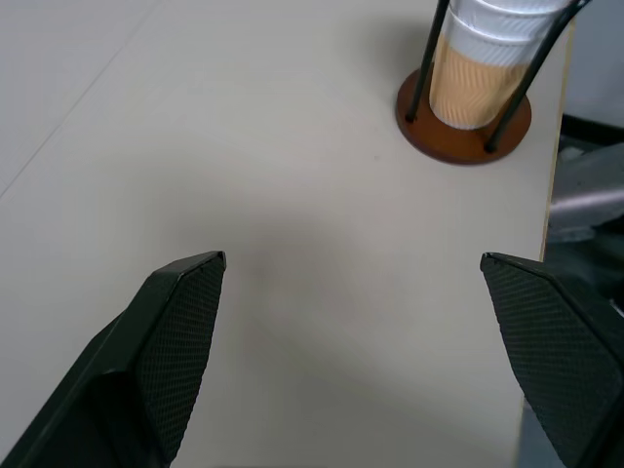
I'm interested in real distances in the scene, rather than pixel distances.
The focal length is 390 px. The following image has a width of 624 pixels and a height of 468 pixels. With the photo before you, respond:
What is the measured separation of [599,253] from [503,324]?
1.037m

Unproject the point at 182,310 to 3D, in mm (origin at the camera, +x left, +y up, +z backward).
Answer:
(25, -14, -74)

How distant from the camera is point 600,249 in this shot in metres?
0.912

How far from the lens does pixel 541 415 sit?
0.076 meters

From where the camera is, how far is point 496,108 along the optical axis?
278mm

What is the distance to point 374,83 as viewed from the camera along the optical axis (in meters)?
0.333

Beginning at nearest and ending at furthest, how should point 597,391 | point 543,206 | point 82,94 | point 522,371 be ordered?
point 597,391 → point 522,371 → point 543,206 → point 82,94

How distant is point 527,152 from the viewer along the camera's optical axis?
0.295 metres

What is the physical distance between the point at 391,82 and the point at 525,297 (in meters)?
0.291

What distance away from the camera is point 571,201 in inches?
19.01

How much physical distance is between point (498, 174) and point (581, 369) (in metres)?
0.255

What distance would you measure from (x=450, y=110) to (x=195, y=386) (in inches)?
10.85

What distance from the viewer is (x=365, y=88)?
1.090ft

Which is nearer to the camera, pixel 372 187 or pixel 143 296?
pixel 143 296

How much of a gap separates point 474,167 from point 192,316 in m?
0.271

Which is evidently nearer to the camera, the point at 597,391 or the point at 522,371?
the point at 597,391

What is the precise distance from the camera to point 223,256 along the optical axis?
0.339 ft

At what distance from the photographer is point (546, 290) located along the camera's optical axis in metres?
0.075

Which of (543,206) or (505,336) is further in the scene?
(543,206)

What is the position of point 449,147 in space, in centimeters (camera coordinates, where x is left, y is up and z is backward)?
(-10.6, 6.9, -29.6)

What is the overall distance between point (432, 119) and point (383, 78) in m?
0.062

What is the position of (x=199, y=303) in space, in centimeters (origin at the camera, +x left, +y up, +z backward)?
(2.5, -1.5, -8.4)

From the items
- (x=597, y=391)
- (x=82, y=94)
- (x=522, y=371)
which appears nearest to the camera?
(x=597, y=391)
